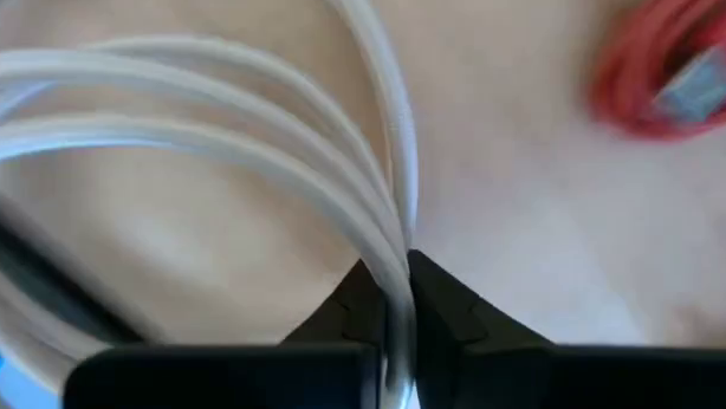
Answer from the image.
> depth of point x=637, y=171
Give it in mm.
I'd estimate 109 mm.
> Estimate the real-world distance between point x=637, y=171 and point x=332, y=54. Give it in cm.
The distance is about 9.2 cm.
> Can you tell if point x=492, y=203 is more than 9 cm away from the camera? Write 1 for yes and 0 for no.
1
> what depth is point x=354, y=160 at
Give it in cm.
9.9 cm or so.
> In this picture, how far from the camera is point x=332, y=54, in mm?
Point x=332, y=54 sits about 100 mm away.
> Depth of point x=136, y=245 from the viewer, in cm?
I'd say 12.6 cm.
